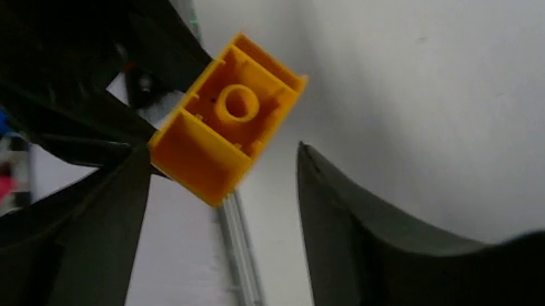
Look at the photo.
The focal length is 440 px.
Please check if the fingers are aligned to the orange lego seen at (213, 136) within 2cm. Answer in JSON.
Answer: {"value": true}
